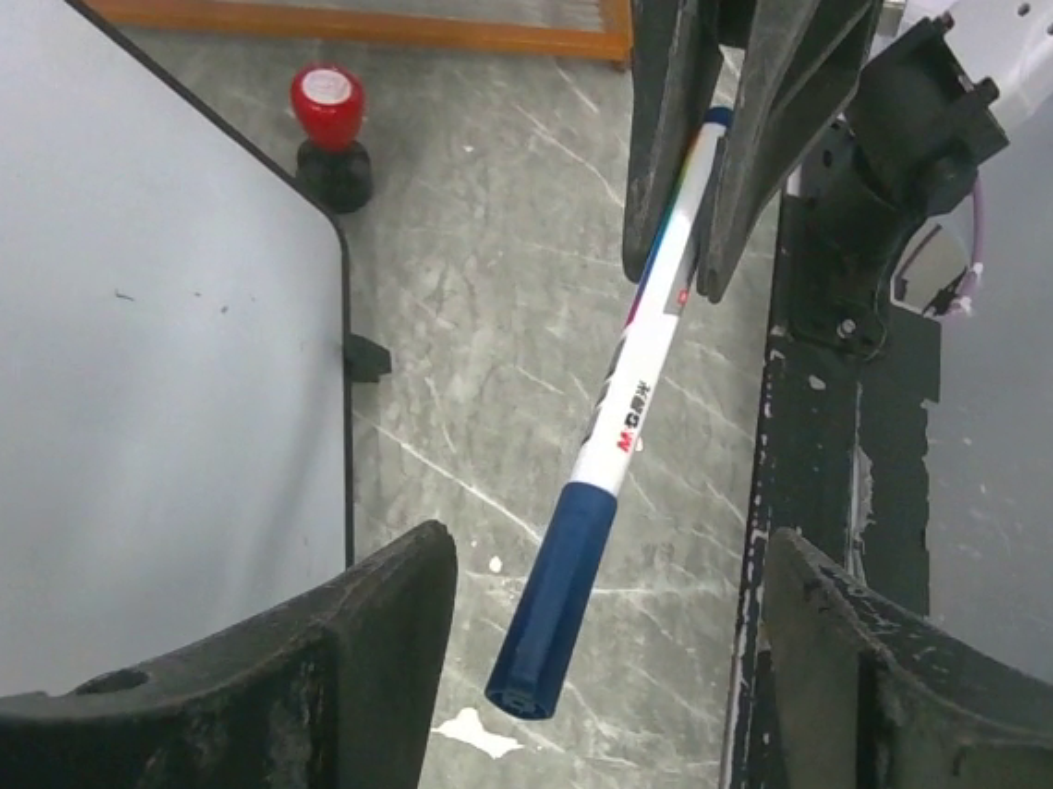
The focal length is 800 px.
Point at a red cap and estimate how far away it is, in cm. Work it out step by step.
Pixel: (324, 91)
Endpoints: (326, 65), (326, 150)
Apparent size = 150 − 65 = 85 px
True size ≈ 4.1 cm
Depth = focal length × true size / apparent size = 800 × 4.1 / 85 = 38.6 cm
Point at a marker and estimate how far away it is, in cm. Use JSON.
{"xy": [547, 619], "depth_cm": 13.2}
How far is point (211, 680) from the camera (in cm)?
7.8
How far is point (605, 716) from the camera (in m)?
0.396
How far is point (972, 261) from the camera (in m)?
0.582
